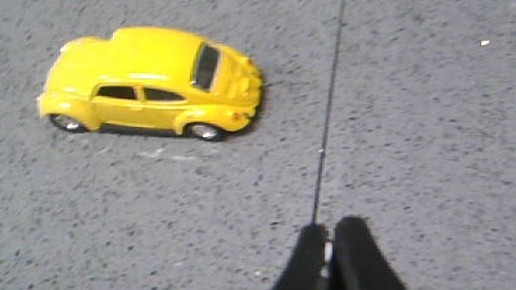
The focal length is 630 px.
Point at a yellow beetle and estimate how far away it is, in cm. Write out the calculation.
Position in the image: (148, 76)
Edge pixels: (48, 75), (260, 88)
Apparent size = √((260 - 48)² + (88 - 75)²) = 212 px
Actual size ≈ 10.3 cm
Distance = focal length · actual size / apparent size = 630 · 10.3 / 212 = 30.6 cm
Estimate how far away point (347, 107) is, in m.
0.316
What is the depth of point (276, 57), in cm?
33.9
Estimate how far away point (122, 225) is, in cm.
28.6
